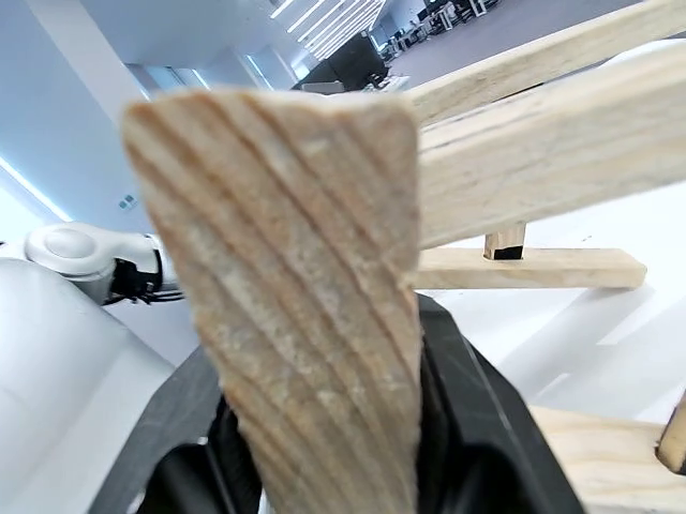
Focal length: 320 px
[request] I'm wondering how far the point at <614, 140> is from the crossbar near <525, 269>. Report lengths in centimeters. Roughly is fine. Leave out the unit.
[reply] 20
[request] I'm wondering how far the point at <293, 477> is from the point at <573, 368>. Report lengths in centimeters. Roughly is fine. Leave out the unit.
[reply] 26
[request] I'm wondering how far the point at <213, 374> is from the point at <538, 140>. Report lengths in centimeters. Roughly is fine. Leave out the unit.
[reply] 8
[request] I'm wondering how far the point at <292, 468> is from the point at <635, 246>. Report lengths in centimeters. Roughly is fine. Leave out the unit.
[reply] 35
